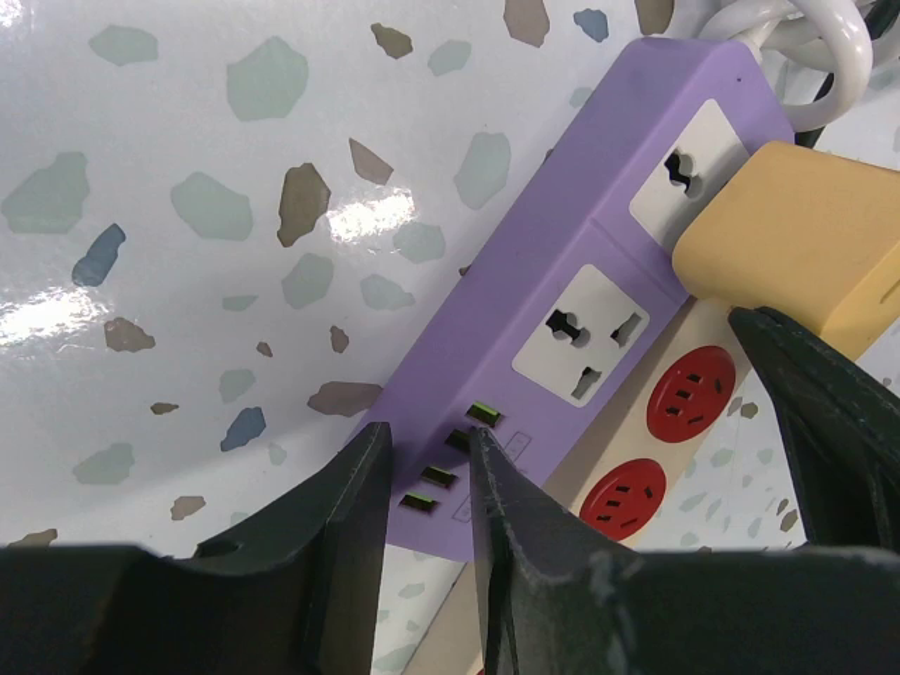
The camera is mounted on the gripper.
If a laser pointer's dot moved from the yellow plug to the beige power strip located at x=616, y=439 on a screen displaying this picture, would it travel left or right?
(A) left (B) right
(A)

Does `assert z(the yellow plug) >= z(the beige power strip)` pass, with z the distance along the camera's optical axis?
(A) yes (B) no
(B)

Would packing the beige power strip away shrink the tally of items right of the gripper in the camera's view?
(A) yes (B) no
(A)

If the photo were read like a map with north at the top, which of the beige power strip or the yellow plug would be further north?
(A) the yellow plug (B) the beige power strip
(A)

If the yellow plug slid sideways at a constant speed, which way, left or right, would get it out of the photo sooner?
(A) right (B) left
(A)

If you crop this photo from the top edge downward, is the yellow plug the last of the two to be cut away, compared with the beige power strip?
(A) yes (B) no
(B)

